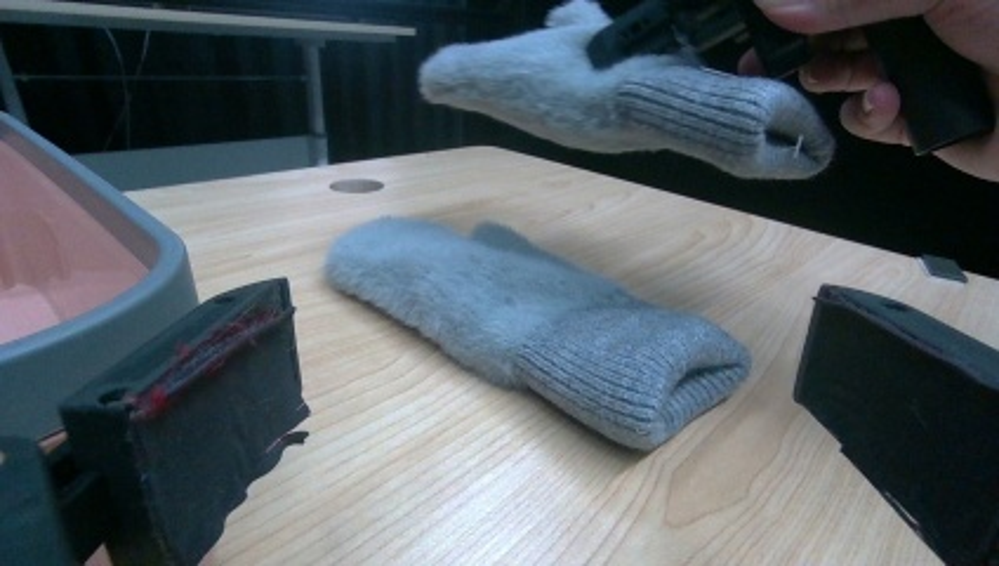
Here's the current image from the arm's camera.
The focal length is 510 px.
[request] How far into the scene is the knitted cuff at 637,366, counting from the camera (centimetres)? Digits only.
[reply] 18.1
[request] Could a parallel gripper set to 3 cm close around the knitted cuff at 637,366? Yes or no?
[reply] No.
